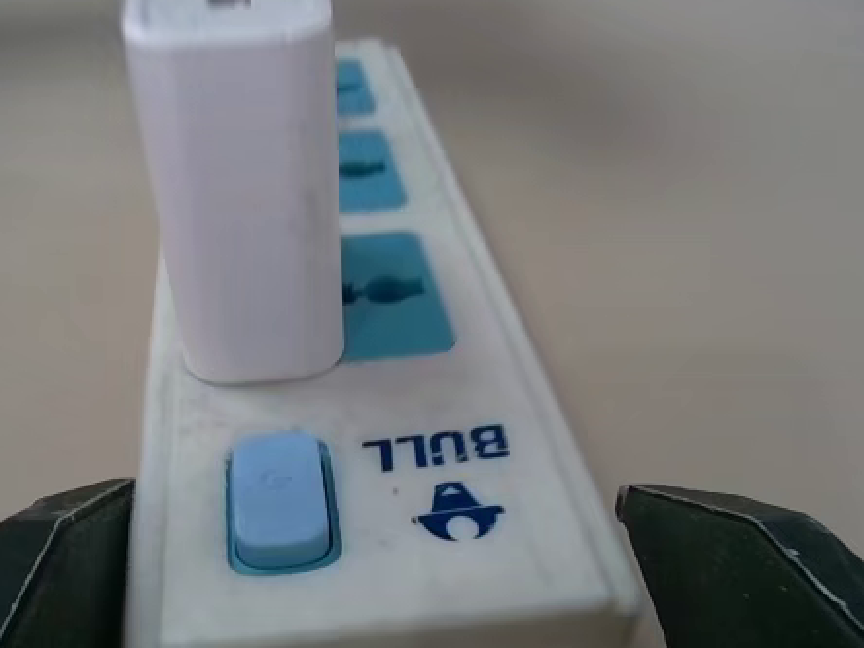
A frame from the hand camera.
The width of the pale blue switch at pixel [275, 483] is 1 cm.
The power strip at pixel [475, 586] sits 9 cm from the camera.
